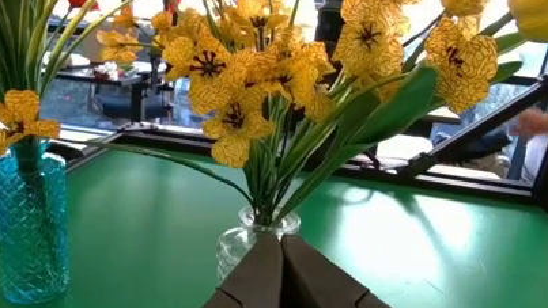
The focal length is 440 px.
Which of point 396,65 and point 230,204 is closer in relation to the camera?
point 396,65

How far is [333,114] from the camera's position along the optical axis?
24.5cm

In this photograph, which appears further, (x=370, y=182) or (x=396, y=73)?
(x=370, y=182)

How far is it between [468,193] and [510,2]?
65.0cm

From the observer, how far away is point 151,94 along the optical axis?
272.4 cm

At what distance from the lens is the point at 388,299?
43.2 cm

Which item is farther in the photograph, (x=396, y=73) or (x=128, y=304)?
(x=128, y=304)

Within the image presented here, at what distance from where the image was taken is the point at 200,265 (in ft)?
1.469

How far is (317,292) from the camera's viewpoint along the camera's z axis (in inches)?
2.91

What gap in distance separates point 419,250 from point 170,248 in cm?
29.9

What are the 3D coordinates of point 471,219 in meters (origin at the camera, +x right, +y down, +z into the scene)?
(0.289, 0.097, 0.665)

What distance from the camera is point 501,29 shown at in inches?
7.34

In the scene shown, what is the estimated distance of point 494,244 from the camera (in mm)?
588

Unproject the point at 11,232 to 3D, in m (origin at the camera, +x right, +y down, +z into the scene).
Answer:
(-0.204, 0.061, 0.323)

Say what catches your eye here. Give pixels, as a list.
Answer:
- yellow blossom (19, 118)
- blue glass vase (30, 223)

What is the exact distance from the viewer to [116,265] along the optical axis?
1.400 ft

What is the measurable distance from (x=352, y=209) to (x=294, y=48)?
1.500 ft

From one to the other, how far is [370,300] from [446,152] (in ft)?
2.492
